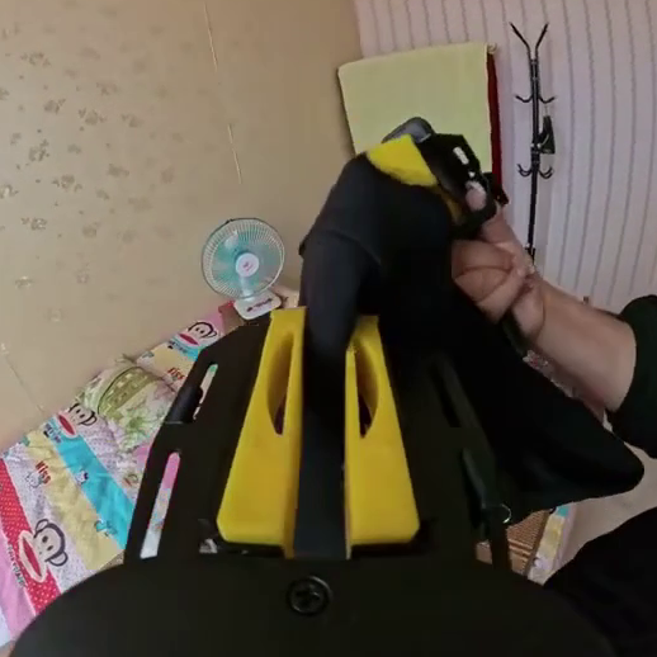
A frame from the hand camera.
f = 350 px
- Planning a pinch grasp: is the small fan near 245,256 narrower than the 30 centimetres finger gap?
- no
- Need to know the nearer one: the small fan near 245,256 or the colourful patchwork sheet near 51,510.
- the colourful patchwork sheet
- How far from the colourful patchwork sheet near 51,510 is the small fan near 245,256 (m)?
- roughly 1.360 metres
